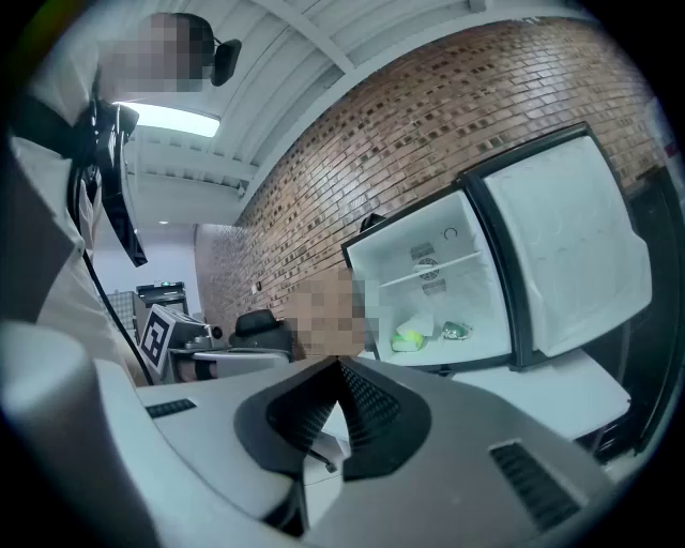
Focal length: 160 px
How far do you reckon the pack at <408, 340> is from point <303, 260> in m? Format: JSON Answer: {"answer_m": 0.921}
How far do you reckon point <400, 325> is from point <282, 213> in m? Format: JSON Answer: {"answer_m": 1.275}
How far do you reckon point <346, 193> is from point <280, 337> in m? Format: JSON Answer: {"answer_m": 1.154}
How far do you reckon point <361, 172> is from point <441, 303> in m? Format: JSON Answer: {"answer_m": 0.803}
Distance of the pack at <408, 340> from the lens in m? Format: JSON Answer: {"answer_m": 0.497}
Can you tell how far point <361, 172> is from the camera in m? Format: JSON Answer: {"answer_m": 0.846}
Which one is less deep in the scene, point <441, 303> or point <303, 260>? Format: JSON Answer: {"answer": "point <441, 303>"}
